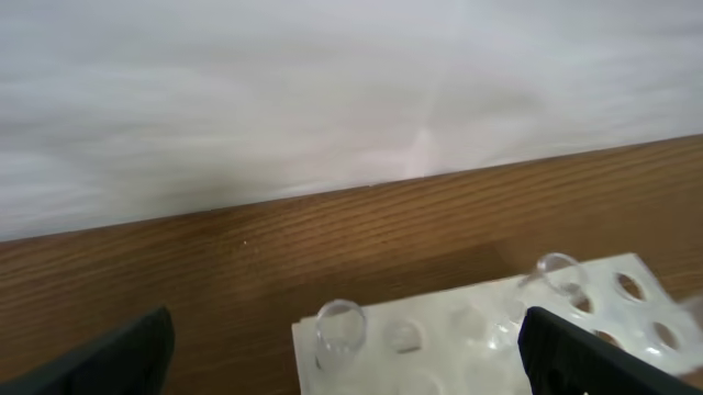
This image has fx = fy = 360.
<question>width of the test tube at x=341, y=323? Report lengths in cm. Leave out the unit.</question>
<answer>2.1</answer>
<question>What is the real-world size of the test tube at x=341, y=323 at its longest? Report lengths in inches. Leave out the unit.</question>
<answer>1.2</answer>
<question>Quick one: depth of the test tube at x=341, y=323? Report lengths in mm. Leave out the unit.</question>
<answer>155</answer>
